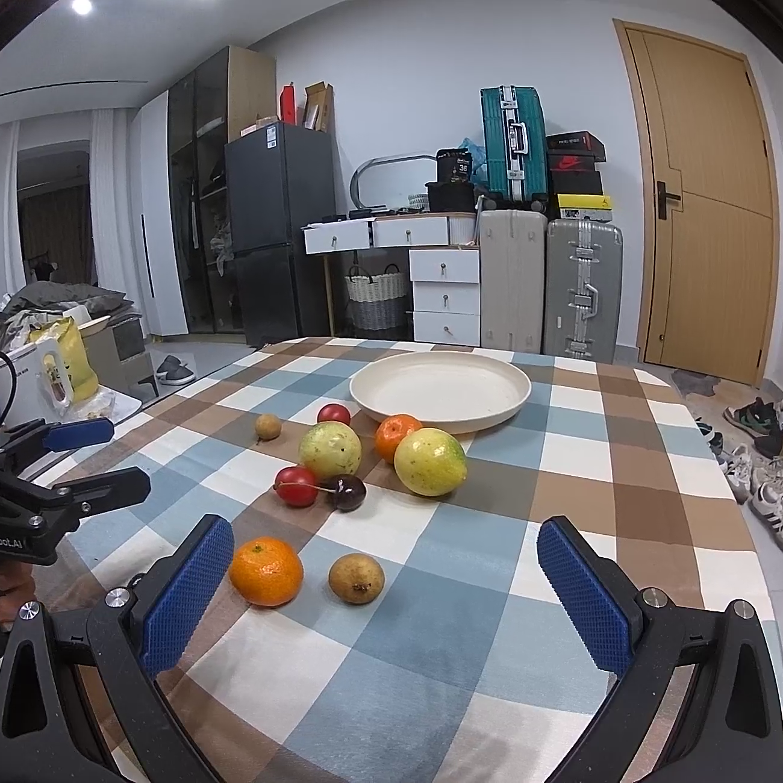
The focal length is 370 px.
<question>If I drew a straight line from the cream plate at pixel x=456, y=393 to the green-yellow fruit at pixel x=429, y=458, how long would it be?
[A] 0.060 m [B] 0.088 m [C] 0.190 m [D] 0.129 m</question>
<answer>C</answer>
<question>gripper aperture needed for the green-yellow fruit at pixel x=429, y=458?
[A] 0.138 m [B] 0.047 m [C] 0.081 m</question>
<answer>B</answer>
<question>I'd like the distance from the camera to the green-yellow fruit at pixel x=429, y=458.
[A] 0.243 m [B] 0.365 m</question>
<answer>A</answer>
